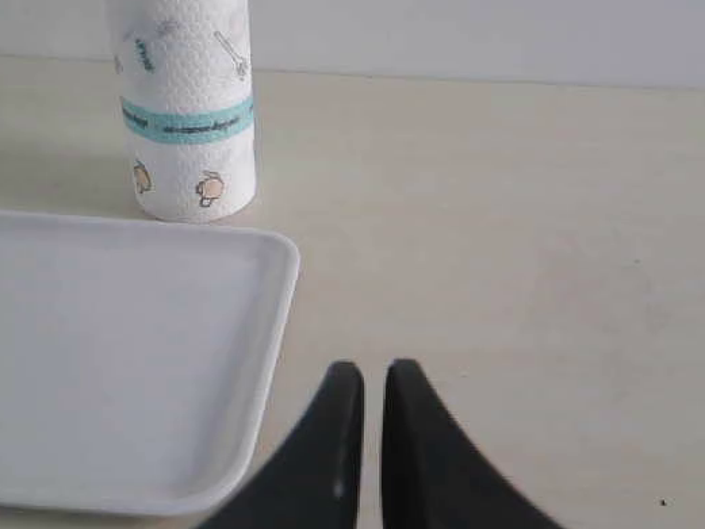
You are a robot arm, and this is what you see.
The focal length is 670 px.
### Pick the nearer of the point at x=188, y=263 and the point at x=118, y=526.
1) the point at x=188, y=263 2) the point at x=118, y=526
2

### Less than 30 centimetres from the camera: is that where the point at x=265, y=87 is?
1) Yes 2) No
2

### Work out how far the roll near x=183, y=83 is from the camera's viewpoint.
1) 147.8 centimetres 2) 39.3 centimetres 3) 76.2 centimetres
2

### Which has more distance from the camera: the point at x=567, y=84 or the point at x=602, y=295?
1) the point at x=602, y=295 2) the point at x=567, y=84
2

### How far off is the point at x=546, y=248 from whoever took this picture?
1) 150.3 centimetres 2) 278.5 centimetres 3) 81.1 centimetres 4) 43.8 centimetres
4

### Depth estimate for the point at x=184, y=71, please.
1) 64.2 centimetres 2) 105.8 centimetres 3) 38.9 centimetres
3

